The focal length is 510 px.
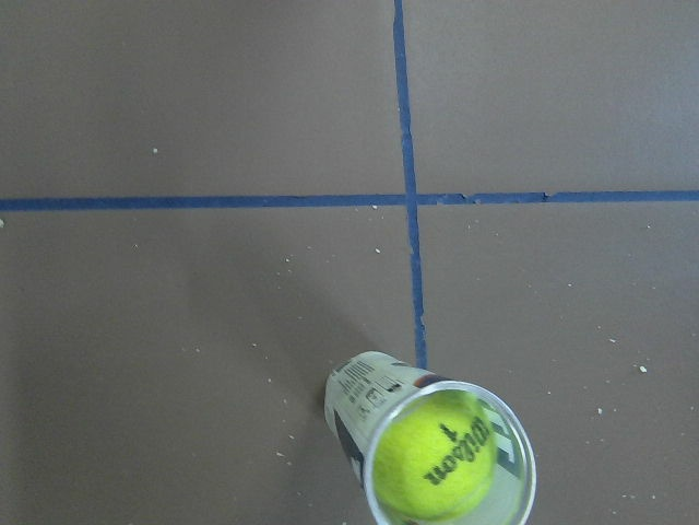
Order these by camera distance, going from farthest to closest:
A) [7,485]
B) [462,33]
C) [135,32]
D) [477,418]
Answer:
[462,33], [135,32], [7,485], [477,418]

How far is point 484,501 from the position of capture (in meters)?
0.262

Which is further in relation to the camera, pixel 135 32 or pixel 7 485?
pixel 135 32

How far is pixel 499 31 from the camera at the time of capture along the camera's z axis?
1.541 ft

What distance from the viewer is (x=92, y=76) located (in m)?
0.416

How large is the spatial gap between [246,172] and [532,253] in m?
0.262

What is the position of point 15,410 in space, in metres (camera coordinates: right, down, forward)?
(-0.256, 0.112, 0.387)

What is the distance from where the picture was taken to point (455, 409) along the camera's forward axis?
266 millimetres

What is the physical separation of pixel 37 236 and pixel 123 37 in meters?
0.178

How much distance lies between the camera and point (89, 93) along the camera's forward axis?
1.359 feet

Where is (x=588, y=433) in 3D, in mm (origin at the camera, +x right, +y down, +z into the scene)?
(212, 150, 450)

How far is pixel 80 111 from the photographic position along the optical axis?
1.353ft

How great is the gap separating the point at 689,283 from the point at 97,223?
0.530 meters

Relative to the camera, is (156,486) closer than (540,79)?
Yes

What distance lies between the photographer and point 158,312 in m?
0.407

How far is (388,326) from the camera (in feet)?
1.419

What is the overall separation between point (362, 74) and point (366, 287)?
0.614 ft

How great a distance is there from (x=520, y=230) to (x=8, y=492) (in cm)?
46.7

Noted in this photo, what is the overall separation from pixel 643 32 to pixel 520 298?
292mm

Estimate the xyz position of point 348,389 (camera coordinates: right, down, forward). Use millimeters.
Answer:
(0, 82, 331)

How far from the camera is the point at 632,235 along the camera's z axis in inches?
18.59

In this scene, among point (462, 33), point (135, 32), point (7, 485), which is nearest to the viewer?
point (7, 485)

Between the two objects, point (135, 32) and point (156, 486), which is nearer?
point (156, 486)
